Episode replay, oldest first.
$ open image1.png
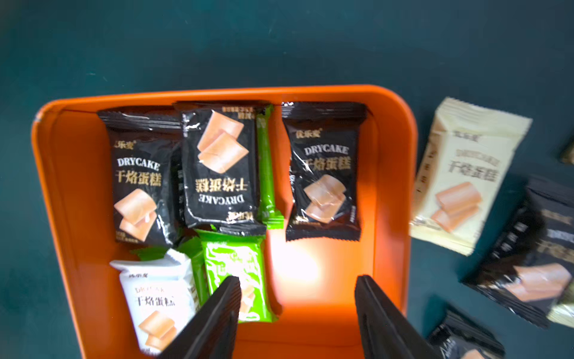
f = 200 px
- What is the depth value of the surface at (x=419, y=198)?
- approx. 5.4 inches
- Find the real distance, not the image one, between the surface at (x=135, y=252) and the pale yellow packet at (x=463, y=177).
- approx. 9.1 inches
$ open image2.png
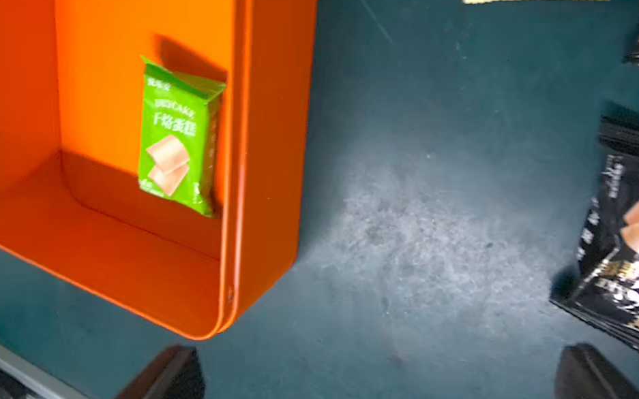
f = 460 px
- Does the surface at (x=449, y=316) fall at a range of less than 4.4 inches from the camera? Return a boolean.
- false
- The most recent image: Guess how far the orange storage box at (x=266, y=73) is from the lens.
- approx. 7.7 inches
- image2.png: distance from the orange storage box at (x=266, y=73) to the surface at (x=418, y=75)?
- approx. 2.8 inches
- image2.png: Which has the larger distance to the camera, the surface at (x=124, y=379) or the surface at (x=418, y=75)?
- the surface at (x=124, y=379)
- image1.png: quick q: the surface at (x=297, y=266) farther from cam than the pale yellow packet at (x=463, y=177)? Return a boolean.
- true
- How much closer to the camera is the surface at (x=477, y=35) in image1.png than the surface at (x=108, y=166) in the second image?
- 7.2 inches
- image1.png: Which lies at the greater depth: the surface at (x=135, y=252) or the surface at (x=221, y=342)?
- the surface at (x=135, y=252)
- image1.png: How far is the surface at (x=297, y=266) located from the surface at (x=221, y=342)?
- approx. 3.4 inches
